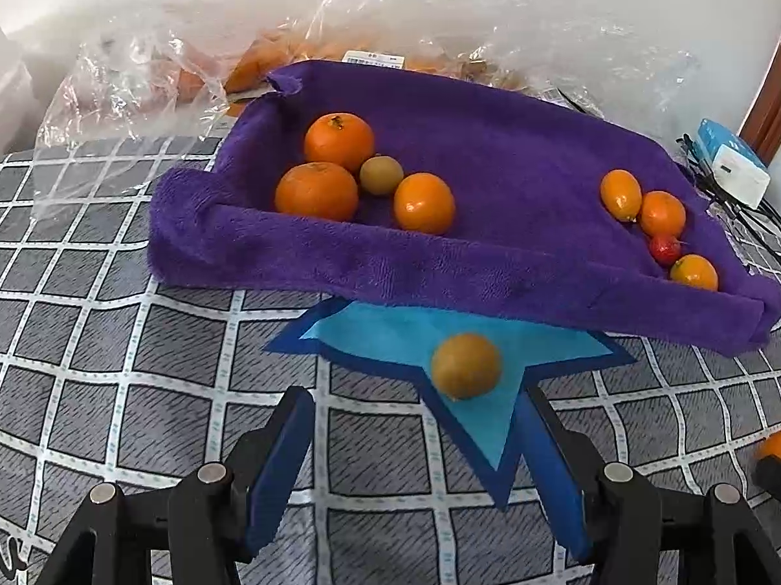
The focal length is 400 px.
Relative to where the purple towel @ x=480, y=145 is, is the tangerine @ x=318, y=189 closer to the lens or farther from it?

closer

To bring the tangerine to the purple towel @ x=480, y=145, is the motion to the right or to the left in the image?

right

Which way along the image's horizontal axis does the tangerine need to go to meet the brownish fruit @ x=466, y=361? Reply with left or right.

right

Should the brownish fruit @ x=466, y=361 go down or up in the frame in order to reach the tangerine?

up

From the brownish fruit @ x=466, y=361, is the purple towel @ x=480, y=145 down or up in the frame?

up

